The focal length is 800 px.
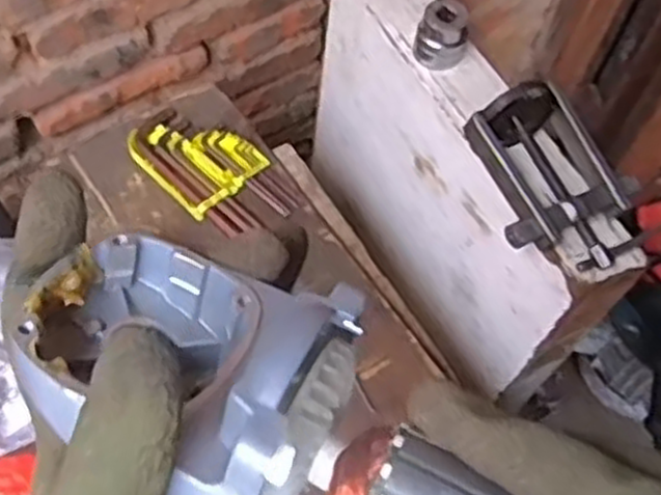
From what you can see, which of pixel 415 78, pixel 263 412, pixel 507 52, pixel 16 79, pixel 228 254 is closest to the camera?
pixel 263 412

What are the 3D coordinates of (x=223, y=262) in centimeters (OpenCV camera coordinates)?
(-3.7, 0.5, 27.5)

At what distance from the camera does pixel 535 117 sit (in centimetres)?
60.0

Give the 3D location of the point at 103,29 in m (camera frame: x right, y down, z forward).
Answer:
(-0.247, -0.237, 0.832)

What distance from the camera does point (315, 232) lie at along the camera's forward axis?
70.7cm

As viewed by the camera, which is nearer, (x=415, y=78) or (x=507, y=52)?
(x=415, y=78)

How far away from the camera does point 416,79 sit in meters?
0.66

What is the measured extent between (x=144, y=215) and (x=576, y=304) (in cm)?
36.6

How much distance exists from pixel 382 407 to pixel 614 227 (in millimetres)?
212

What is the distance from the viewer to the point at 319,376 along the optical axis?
23.4cm

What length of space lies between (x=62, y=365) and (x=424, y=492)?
0.11 meters

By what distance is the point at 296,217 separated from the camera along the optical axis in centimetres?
71.2

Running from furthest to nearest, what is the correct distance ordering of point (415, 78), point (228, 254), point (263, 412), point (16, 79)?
point (16, 79), point (415, 78), point (228, 254), point (263, 412)

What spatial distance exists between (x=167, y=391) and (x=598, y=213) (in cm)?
46.5

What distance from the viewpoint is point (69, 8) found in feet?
2.58

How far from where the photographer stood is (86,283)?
26.5cm

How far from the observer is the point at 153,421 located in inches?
7.62

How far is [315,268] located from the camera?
2.257 ft

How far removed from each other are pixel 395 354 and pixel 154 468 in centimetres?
46.2

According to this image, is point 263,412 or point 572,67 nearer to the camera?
point 263,412

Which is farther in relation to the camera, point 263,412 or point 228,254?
point 228,254

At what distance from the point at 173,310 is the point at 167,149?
0.48 meters

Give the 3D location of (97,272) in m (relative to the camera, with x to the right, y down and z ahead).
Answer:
(-0.080, 0.009, 0.269)
